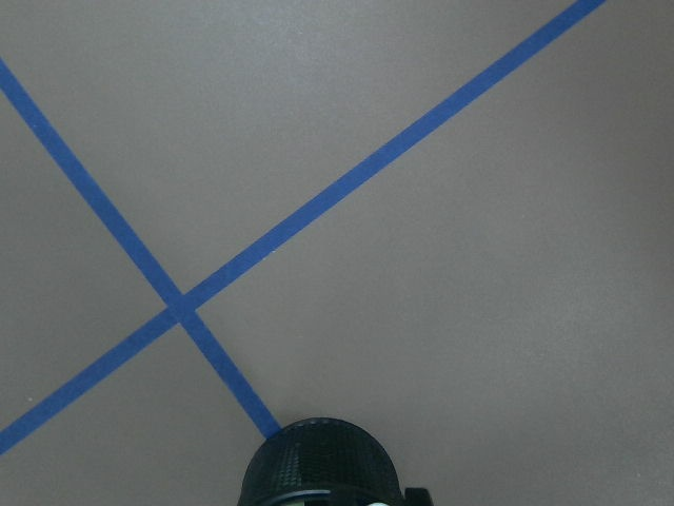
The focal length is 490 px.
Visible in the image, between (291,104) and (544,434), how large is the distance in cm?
22.5

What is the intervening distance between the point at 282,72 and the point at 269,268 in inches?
4.22

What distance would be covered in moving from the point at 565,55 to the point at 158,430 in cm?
30.1

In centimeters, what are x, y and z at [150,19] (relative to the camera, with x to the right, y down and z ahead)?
(-10.2, -12.7, 26.5)

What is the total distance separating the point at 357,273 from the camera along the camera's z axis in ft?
0.860

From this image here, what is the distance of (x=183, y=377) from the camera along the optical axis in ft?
0.841

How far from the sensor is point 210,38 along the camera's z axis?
0.870ft

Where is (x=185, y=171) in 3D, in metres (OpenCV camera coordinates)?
(-0.081, -0.043, 0.262)

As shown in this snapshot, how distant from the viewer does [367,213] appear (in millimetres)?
264

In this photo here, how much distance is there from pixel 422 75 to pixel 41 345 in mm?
250

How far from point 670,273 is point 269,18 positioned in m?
0.262

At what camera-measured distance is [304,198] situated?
0.263 meters

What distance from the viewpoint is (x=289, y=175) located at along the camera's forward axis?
10.36 inches

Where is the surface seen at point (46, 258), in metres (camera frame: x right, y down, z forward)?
(-0.154, 0.004, 0.257)

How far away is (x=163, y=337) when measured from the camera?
25.7 cm

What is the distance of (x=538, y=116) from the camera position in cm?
26.9

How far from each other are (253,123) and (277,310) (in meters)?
0.102

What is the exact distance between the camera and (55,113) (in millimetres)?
261
